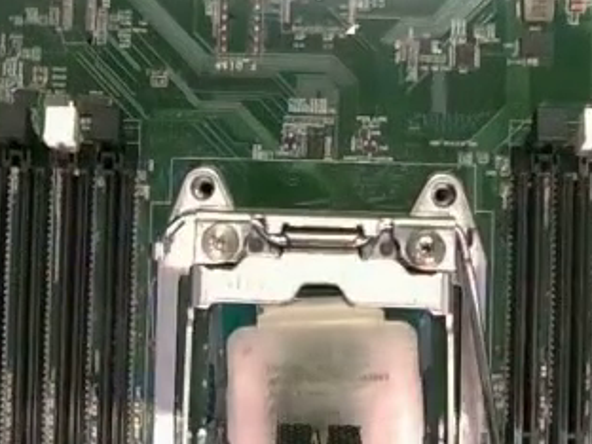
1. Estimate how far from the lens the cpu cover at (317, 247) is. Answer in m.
0.170
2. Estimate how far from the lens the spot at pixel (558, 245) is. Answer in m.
0.174
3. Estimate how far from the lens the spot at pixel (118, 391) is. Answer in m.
0.176
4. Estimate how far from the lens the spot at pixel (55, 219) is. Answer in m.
0.172
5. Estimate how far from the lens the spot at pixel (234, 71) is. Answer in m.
0.175
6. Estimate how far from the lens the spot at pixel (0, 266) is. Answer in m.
0.174
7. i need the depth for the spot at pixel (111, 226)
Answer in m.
0.174
